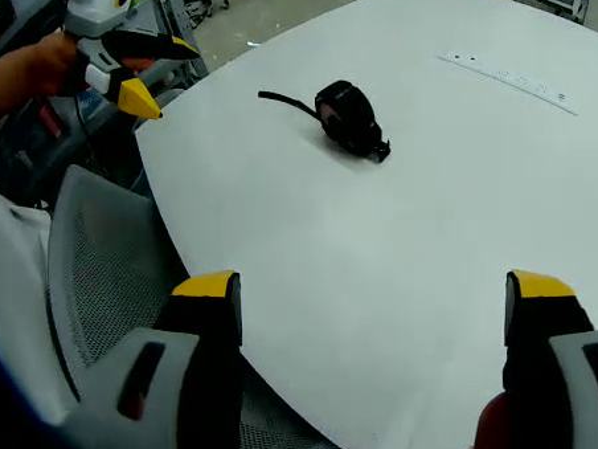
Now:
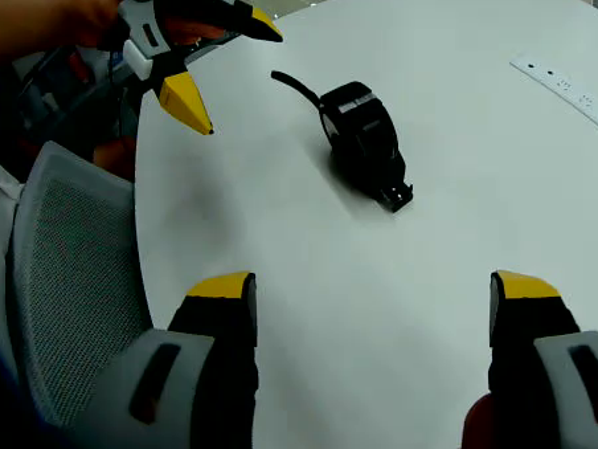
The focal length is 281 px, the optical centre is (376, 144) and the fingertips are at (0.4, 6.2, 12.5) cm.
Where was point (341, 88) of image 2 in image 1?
[330, 85]
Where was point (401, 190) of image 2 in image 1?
[381, 147]
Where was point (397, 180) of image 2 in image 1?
[378, 141]
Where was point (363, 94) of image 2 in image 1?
[346, 86]
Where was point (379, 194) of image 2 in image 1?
[367, 152]
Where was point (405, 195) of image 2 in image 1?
[385, 149]
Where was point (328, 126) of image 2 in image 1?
[325, 112]
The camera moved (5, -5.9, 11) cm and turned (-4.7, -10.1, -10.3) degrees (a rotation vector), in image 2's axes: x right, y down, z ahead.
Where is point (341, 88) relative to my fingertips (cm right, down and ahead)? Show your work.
Same point in image 1: (330, 85)
Lens distortion: small
With the camera's turn undone = (330, 85) rotated by (4.7, 10.1, 10.3) degrees = (393, 58)
Shift in x = 393 − 341 = 52 px
Pixels from centre = 393 − 376 = 17 px
Depth = (focal length × move right − pixels from centre × move ahead) ÷ shift = (281 × 5 − 17 × 11) ÷ 52 = (1405 − 187) ÷ 52 = 1218 ÷ 52 = 23.4 cm
Right of the camera ≈ -2.9 cm
Down from the camera ≈ -4.8 cm
From the fingertips = (right, down, depth) − fingertips = (-2.9, -4.8, 23.4) − (0.4, 6.2, 12.5) = (-3.3, -11.0, 10.9) cm
Is that point where the fingertips would close? no
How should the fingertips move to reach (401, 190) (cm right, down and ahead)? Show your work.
Same point in image 1: (381, 147)
Lens distortion: small
With the camera's turn undone = (381, 147) rotated by (4.7, 10.1, 10.3) degrees = (433, 129)
Shift in y = 129 − 190 = -61 px
Pixels from centre = 129 − 144 = -15 px
Depth = (focal length × move down − pixels from centre × move ahead) ÷ shift = (281 × (-5.9) − (-15) × 11) ÷ (-61) = (-1657.9 − (-165)) ÷ (-61) = -1492.9 ÷ (-61) = 24.5 cm
Right of the camera = (x − centre x) × depth ÷ focal length = (401 − 376) × 24.5 ÷ 281 = 2.2 cm
Down from the camera = (y − centre y) × depth ÷ focal length = (190 − 144) × 24.5 ÷ 281 = 4.0 cm
From the fingertips = (right, down, depth) − fingertips = (2.2, 4.0, 24.5) − (0.4, 6.2, 12.5) = (1.8, -2.2, 12.0) cm
Is that point where the fingertips would close? no
